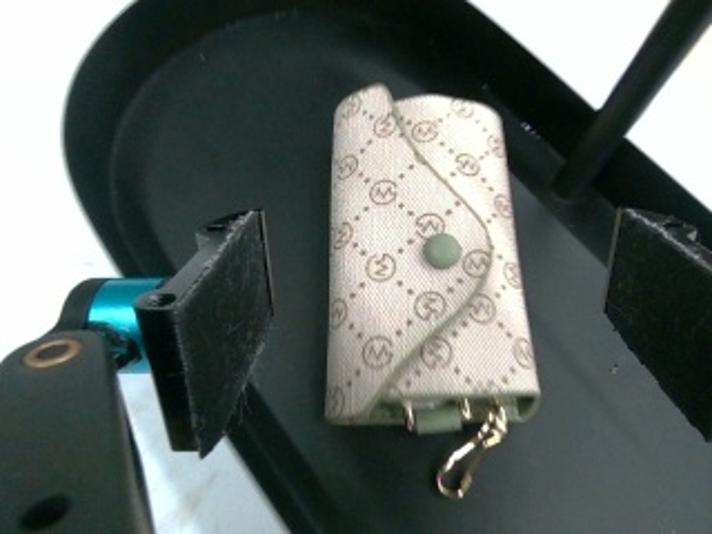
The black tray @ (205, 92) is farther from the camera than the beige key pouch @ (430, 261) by three inches.
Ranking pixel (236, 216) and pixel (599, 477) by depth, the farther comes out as pixel (599, 477).
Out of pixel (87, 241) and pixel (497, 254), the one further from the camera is pixel (87, 241).
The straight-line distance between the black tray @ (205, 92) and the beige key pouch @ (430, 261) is five inches.
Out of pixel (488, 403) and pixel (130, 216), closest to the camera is pixel (488, 403).
